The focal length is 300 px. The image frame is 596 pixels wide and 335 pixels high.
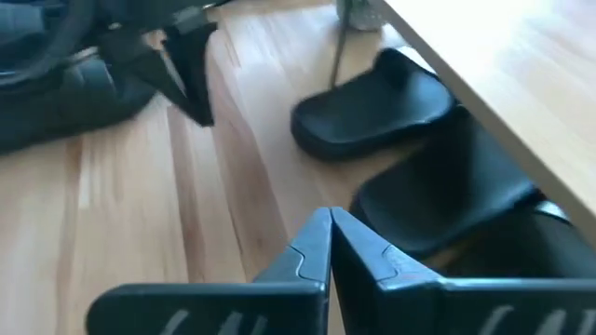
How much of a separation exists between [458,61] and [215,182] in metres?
0.226

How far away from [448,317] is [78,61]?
367mm

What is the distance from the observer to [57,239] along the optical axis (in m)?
0.254

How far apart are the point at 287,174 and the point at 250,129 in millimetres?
72

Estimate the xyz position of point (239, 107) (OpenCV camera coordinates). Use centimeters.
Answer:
(-7.5, -7.2, 35.3)

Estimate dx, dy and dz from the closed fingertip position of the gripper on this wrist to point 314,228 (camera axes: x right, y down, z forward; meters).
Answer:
(-0.008, -0.002, -0.024)

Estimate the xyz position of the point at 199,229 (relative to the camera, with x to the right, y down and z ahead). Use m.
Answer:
(-0.092, 0.053, 0.266)

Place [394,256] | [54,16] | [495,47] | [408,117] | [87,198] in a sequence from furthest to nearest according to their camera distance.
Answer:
1. [54,16]
2. [408,117]
3. [87,198]
4. [495,47]
5. [394,256]

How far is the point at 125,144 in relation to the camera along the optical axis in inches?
12.35

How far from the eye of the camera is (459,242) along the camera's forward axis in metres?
0.251

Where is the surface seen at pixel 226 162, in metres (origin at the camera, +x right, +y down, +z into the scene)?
(-0.078, -0.007, 0.308)

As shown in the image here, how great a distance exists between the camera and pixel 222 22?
45.0 centimetres

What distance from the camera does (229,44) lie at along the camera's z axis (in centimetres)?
42.2

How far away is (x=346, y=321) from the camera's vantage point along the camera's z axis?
0.082m

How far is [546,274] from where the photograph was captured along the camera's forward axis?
230 mm

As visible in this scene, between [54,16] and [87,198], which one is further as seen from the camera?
[54,16]

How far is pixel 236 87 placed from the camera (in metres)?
0.373

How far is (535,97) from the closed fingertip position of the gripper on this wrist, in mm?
147

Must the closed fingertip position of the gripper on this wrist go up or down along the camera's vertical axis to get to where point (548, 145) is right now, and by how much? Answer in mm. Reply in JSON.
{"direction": "up", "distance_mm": 30}

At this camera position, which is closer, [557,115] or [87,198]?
[557,115]

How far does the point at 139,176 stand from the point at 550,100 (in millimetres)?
328

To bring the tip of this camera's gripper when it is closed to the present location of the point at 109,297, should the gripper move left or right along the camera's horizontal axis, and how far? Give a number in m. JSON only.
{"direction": "left", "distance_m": 0.033}

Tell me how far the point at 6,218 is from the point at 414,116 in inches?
15.58

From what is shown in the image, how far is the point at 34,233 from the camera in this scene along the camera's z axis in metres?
0.256

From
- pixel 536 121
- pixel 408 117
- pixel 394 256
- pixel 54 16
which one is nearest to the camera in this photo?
pixel 394 256

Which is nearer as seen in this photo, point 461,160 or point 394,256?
point 394,256

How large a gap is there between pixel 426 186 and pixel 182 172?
0.232 metres
